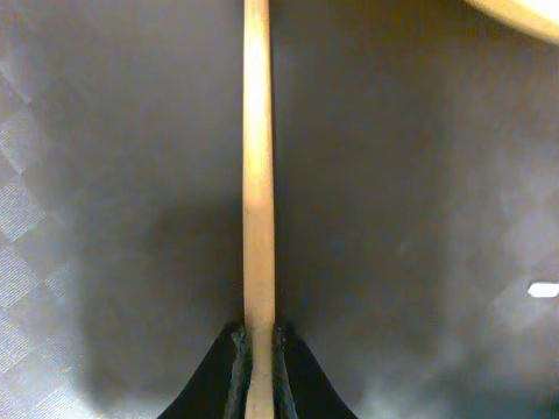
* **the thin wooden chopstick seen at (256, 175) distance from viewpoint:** 9 cm.
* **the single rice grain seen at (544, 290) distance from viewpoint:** 10 cm.
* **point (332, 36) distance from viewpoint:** 9 cm.
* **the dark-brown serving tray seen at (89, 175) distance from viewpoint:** 9 cm.
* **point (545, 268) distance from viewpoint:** 10 cm.
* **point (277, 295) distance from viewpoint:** 10 cm.
